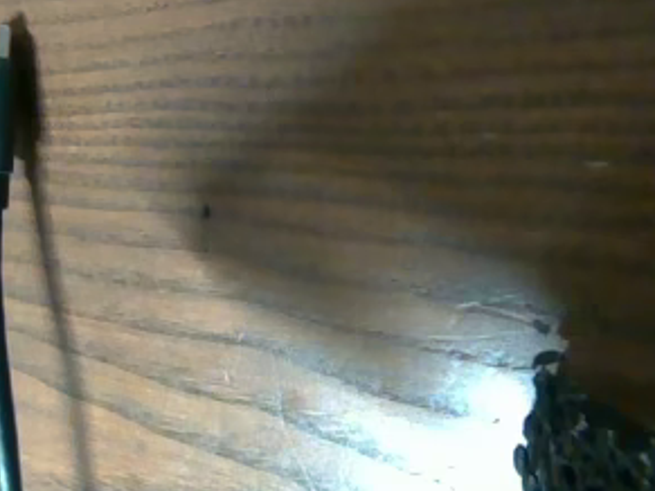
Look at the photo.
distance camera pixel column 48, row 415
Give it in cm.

15.3 cm.

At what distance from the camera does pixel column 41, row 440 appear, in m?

0.156 m.

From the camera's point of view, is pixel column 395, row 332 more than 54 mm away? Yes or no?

Yes.

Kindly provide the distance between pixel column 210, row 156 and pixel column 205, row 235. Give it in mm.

14 mm.

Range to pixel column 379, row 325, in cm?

11.3 cm.

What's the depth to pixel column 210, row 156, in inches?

4.7 in.

